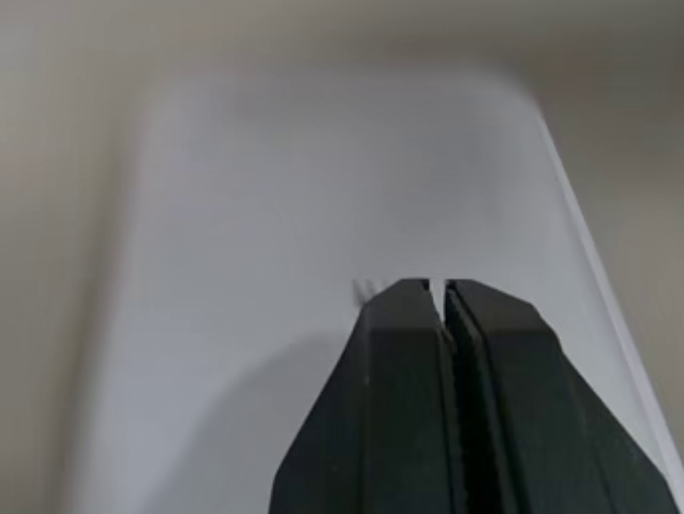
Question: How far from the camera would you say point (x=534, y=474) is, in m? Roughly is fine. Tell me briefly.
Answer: Measured from the camera, point (x=534, y=474) is 0.06 m away.

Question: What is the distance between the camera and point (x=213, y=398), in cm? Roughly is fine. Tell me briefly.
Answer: The z-distance from the camera to point (x=213, y=398) is 12 cm.

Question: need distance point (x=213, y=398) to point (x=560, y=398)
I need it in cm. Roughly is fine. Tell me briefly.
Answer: Point (x=560, y=398) lies at a distance from point (x=213, y=398) of about 6 cm.

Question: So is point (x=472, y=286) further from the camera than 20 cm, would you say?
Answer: no

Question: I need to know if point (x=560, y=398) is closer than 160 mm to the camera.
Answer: yes

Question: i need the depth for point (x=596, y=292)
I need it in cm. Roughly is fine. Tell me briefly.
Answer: From the lens, point (x=596, y=292) is about 13 cm away.

